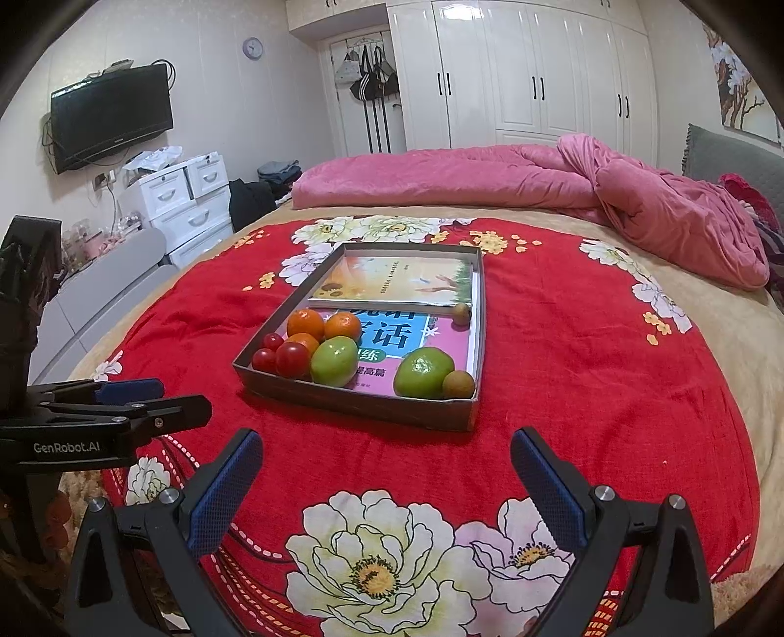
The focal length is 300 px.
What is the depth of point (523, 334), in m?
0.298
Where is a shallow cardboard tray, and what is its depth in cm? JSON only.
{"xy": [431, 414], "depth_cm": 21.9}
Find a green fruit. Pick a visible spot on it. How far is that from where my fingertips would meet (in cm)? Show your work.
Where the fingertips would meet: at (391, 426), depth ≈ 12.9 cm
Green fruit: at (423, 370), depth ≈ 23.0 cm
Ahead = object depth - fingertip depth = 23.0 - 12.9 = 10.1 cm
Right of the fingertips ≈ 2.5 cm
Down from the fingertips ≈ -1.5 cm
Straight-line distance = sqrt(ahead^2 + right^2 + down^2) = sqrt(10.1^2 + 2.5^2 + (-1.5)^2) = 10.5 cm
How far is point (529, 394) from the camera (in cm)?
23.8
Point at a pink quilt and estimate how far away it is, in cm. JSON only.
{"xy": [534, 178], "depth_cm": 64.8}
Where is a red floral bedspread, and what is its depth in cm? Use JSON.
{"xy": [366, 527], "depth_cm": 17.4}
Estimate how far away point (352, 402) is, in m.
0.236
